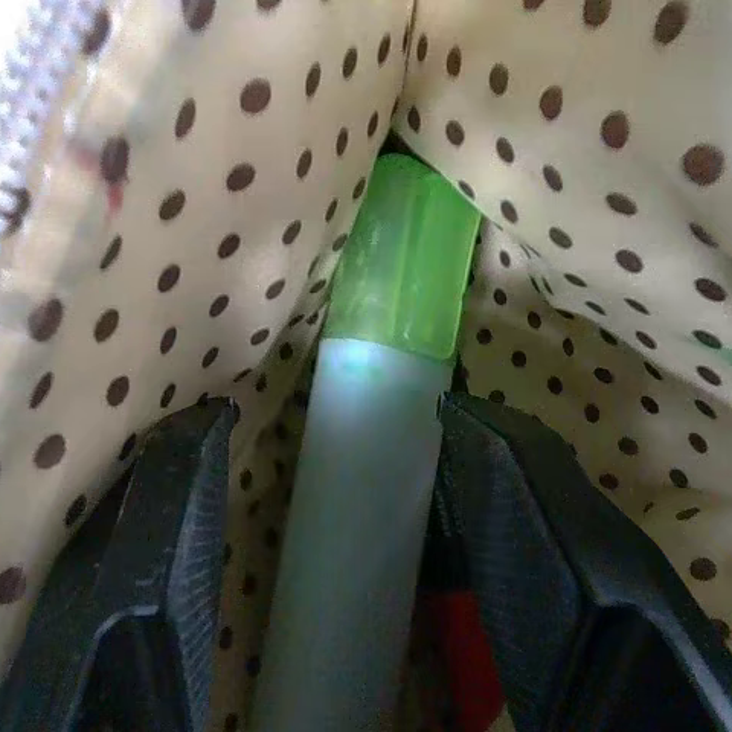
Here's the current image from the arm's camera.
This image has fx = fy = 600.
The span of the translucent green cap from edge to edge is 24 mm.
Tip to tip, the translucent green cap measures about 34 mm.
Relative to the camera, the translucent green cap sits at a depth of 115 mm.
